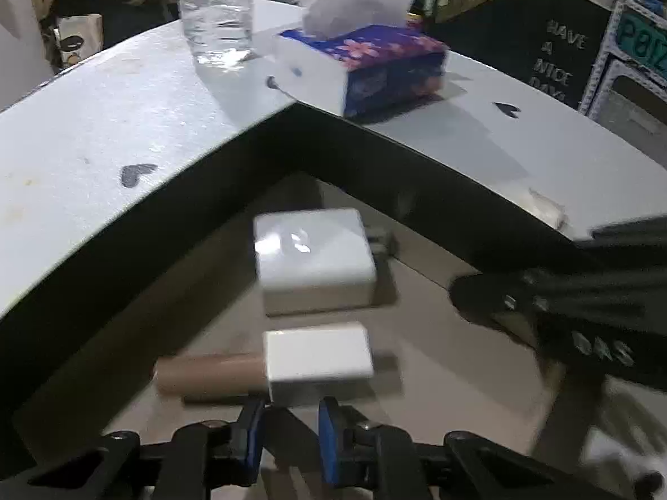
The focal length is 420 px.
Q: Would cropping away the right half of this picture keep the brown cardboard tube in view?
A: yes
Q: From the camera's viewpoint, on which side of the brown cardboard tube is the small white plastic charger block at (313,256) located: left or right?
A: right
